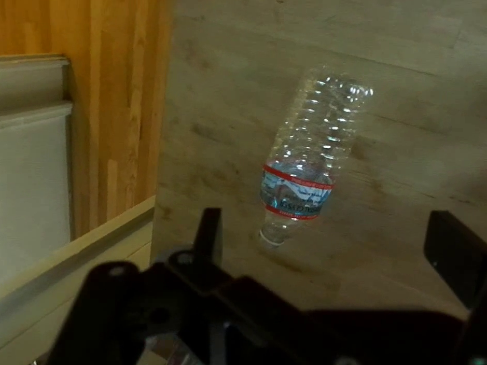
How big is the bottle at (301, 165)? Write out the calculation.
Physical size ≈ 18.4 cm
Edges: (266, 243), (344, 75)
Size in pixels = √((344 - 266)² + (243 - 75)²) = 185 px
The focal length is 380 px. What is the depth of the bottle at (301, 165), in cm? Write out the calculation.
Depth = focal length · physical size / size in pixels = 380 · 18.4 / 185 = 37.8 cm
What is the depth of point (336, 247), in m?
0.421
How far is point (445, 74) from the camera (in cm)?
32.5
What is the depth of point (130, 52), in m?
1.532
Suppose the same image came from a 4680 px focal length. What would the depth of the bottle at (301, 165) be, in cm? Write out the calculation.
Depth = focal length · physical size / size in pixels = 4680 · 18.4 / 185 = 465.5 cm
